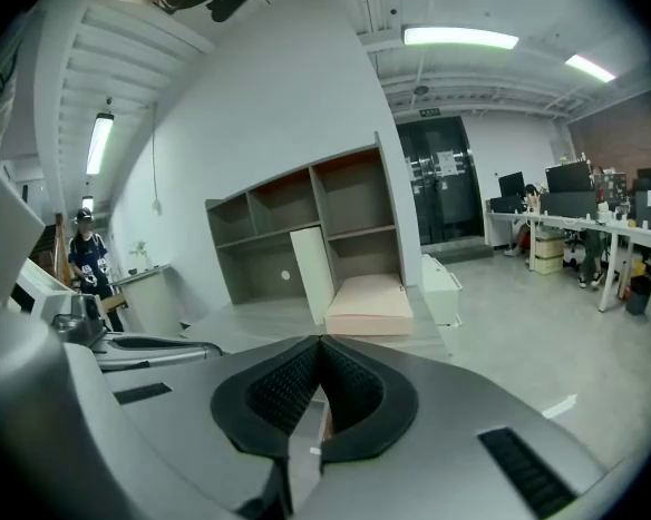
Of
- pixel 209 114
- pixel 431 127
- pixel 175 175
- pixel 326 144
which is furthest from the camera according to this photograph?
pixel 431 127

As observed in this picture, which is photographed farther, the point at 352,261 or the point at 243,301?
the point at 243,301

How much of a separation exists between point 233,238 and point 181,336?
1.873ft

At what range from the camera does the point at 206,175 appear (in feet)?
2.78

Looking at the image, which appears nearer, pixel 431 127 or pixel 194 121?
pixel 194 121

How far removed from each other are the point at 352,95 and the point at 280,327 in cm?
99.0

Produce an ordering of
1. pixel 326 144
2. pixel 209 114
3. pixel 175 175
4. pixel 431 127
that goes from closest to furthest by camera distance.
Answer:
1. pixel 326 144
2. pixel 209 114
3. pixel 175 175
4. pixel 431 127

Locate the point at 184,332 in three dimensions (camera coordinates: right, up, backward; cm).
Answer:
(-65.2, -34.4, -62.1)

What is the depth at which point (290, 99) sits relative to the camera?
0.60 meters

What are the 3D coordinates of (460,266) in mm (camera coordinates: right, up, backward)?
(2166, -129, -2285)

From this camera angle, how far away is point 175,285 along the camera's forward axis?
1.28 m

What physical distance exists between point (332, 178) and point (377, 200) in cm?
20.6

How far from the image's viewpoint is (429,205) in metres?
2.78

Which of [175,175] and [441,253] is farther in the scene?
[441,253]

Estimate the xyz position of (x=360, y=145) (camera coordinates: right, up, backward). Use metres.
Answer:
(0.142, 0.460, -0.587)

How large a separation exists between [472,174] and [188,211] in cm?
411.7

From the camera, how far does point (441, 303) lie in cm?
90.3

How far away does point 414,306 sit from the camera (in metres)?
0.53

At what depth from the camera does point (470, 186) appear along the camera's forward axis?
7.851 feet

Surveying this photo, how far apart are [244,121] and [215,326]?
1.04 metres

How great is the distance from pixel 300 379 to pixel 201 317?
1640mm

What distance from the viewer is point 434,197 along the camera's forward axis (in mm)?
2712

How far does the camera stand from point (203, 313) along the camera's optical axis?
121.2cm
